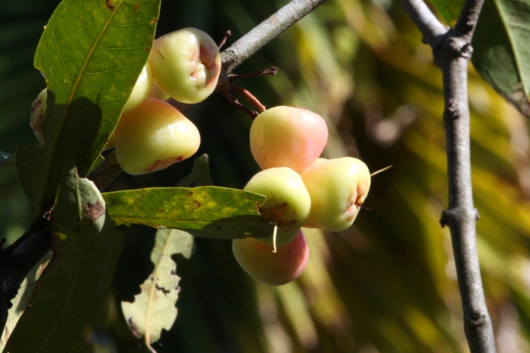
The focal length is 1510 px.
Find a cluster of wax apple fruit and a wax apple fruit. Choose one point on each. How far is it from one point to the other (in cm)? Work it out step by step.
Cluster of wax apple fruit: at (150, 105), depth ≈ 66.6 cm
Wax apple fruit: at (153, 137), depth ≈ 65.5 cm
Offset in the image plane ≈ 1.4 cm
Depth offset = 66.6 − 65.5 = 1.1 cm
Straight-line distance = √(offset in the image plane² + depth offset²) = √(1.4² + 1.1²) = 1.8 cm
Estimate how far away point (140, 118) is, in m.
0.663
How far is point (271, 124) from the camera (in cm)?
71.9
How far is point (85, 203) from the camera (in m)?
0.614
